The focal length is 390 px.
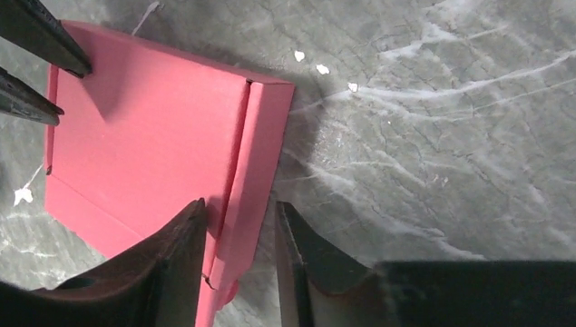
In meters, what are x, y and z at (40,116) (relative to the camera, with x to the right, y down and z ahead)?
(-0.104, -0.020, 0.156)

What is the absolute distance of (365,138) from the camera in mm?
138

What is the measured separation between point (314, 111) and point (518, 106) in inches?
2.50

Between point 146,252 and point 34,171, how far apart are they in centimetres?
22.6

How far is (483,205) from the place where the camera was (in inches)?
4.84

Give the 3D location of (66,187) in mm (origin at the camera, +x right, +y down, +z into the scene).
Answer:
(-115, 12, 195)

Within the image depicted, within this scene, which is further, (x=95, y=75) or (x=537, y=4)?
(x=95, y=75)

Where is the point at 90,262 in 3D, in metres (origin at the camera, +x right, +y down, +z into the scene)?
(-0.126, 0.063, 0.241)

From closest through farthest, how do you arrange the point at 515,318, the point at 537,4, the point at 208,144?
1. the point at 515,318
2. the point at 537,4
3. the point at 208,144

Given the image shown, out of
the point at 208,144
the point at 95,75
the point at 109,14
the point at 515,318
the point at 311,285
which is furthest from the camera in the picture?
the point at 109,14

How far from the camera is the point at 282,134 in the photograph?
152 millimetres

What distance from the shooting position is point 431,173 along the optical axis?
0.13 m

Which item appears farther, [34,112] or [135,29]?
[135,29]

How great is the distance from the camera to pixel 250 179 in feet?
0.47

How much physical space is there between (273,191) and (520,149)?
0.09 meters

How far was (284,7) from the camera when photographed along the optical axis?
146 mm

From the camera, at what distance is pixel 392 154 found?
0.14 meters

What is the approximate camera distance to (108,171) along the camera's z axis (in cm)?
17.6

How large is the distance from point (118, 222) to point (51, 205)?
59mm

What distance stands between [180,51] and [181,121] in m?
0.03

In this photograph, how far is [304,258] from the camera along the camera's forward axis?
88 mm

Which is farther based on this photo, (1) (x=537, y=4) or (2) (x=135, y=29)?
(2) (x=135, y=29)

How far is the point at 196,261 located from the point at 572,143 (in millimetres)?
105
